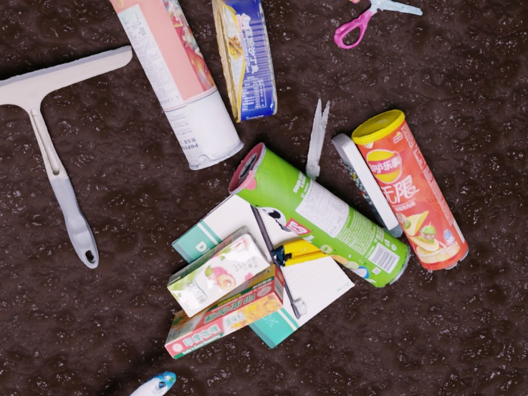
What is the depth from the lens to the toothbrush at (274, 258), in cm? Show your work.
Opposite edges: (253, 206), (300, 318)
True size across the line of sight ≈ 15.9 cm
Size in pixels = √((300 − 253)² + (318 − 206)²) = 121 px
Focal length ≈ 660 px
Distance from the camera = focal length × true size ÷ size in pixels = 660 × 15.9 ÷ 121 = 86.7 cm
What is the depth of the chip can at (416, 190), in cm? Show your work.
Opposite edges: (373, 117), (449, 269)
True size across the line of sight ≈ 22.2 cm
Size in pixels = √((449 − 373)² + (269 − 117)²) = 170 px
Distance from the camera = focal length × true size ÷ size in pixels = 660 × 22.2 ÷ 170 = 86.2 cm
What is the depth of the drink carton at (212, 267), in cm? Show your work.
Opposite edges: (176, 300), (257, 245)
True size across the line of sight ≈ 12.4 cm
Size in pixels = √((257 − 176)² + (300 − 245)²) = 98 px
Distance from the camera = focal length × true size ÷ size in pixels = 660 × 12.4 ÷ 98 = 83.5 cm
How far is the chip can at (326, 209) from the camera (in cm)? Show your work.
Opposite edges: (240, 162), (401, 276)
True size across the line of sight ≈ 24.4 cm
Size in pixels = √((401 − 240)² + (276 − 162)²) = 197 px
Distance from the camera = focal length × true size ÷ size in pixels = 660 × 24.4 ÷ 197 = 81.7 cm
